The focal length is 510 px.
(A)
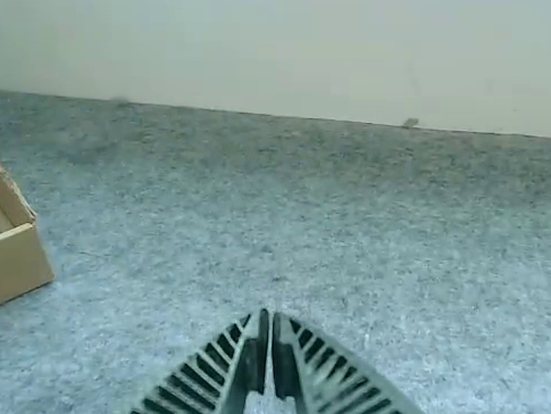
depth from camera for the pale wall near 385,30 39.1 centimetres
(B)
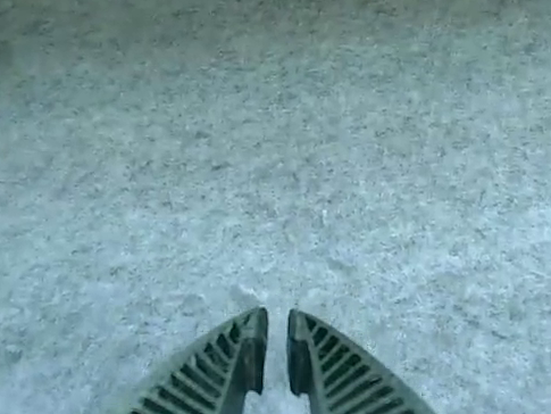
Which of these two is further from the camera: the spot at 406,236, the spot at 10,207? the spot at 10,207
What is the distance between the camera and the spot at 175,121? 28.6 centimetres
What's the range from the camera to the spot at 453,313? 18.9 centimetres
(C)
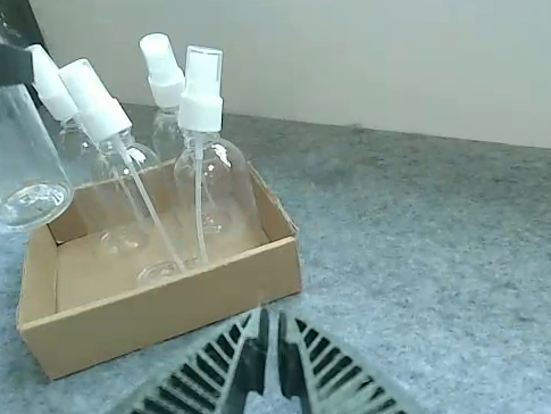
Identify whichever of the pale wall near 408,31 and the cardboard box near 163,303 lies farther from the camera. the pale wall
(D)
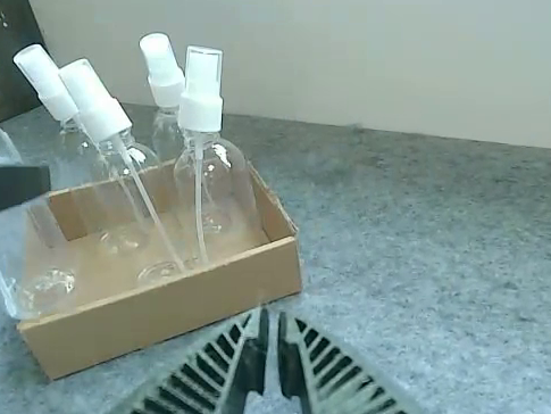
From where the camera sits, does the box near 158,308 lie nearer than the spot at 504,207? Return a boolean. true
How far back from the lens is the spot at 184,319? 29.1 centimetres
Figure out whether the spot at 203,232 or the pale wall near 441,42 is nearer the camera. the spot at 203,232
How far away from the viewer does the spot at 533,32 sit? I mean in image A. 36.3 centimetres
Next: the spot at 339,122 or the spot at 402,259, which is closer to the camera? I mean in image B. the spot at 402,259
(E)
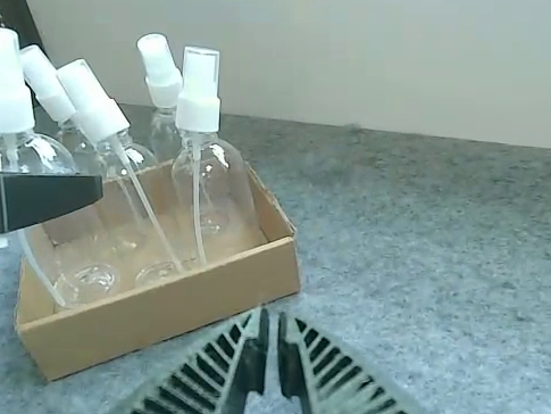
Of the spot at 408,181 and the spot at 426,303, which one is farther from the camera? the spot at 408,181
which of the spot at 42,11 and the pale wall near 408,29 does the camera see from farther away the spot at 42,11
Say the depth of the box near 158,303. 27.9 centimetres
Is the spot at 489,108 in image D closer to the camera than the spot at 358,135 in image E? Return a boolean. true
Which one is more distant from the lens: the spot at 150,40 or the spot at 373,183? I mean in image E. the spot at 373,183
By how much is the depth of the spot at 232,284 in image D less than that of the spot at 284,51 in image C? 21.3 centimetres
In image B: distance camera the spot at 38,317 22.4 centimetres
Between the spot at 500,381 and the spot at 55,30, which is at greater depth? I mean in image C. the spot at 55,30
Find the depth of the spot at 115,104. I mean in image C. 28.5 centimetres
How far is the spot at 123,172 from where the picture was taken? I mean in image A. 38.8 centimetres
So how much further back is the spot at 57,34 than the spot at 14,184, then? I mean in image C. 46.8 centimetres
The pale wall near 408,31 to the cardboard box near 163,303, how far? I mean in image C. 29.8 centimetres
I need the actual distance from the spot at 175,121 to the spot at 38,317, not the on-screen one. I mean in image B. 12.2 centimetres
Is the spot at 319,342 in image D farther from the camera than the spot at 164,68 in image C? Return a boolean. false
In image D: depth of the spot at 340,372 10.5 centimetres
